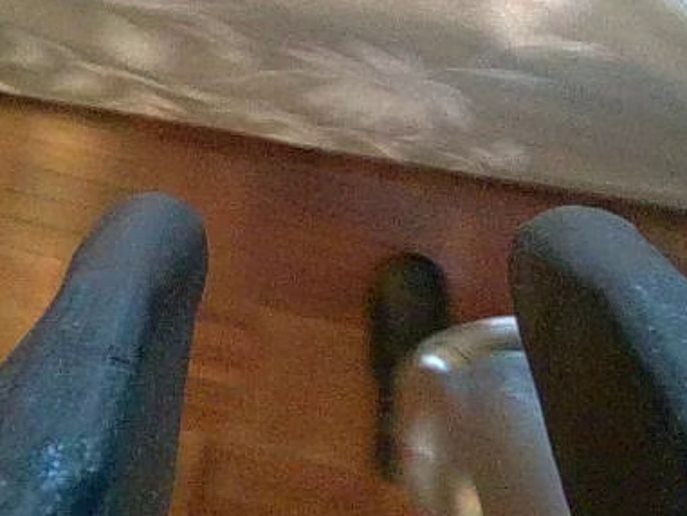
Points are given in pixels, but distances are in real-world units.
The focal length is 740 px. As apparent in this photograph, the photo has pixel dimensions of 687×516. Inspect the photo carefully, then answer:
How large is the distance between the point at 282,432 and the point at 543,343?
63.6 centimetres

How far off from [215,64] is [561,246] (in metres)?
0.271

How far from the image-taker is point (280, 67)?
0.325 meters

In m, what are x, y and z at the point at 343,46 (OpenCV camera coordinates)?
(0.000, -0.085, 0.285)

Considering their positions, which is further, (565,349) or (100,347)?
(565,349)

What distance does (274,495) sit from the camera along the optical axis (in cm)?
71.6

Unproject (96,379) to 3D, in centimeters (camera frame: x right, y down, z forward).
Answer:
(-2.2, 1.1, 6.3)

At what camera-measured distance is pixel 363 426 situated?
70.8 cm

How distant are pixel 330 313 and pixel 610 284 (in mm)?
620

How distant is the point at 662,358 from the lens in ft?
0.230

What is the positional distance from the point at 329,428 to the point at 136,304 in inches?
25.80

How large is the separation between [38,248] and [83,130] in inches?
4.90

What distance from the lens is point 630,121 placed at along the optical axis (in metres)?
0.295

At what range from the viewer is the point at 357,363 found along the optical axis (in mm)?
701

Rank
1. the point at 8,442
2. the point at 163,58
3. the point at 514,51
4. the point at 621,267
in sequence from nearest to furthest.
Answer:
the point at 8,442 < the point at 621,267 < the point at 514,51 < the point at 163,58

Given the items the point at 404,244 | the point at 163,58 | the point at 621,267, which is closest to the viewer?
the point at 621,267

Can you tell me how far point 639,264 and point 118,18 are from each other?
264mm

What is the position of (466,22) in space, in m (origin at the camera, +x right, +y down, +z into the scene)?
(0.045, -0.087, 0.265)

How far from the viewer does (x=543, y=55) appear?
27.0cm

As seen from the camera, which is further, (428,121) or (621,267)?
(428,121)

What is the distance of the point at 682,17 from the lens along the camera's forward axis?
25.2 cm

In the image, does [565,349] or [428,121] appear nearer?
[565,349]

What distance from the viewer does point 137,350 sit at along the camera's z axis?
6.8cm
